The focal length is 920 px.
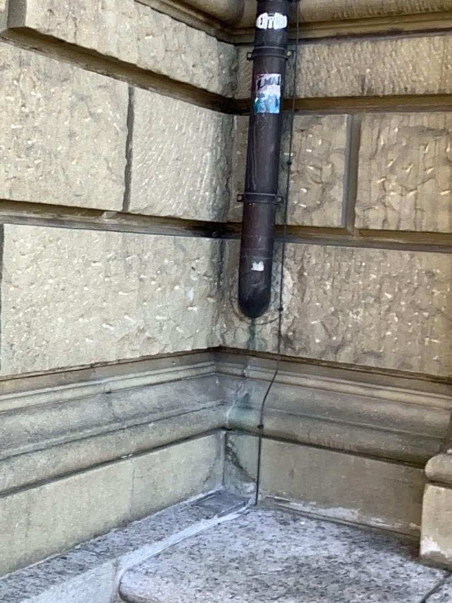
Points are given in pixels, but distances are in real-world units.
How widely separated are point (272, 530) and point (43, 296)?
1115mm

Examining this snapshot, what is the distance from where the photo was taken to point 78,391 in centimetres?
303

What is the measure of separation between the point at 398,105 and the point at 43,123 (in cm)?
137

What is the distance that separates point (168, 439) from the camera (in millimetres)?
3329

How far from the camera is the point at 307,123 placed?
3551mm

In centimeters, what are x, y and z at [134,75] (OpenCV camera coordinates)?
(-32, -78, 311)

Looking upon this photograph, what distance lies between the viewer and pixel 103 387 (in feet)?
10.3

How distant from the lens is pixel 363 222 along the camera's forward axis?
11.3 ft

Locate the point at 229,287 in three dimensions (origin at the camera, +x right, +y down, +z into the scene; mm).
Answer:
(14, -56, 3699)

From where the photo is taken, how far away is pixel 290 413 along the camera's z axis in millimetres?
3547

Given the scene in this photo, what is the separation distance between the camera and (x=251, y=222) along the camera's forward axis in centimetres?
359

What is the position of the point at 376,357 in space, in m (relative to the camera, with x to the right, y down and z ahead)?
(0.56, 0.20, 3.44)

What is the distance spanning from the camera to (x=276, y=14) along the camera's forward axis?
11.8 ft

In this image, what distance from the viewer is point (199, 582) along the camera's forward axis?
9.21 feet
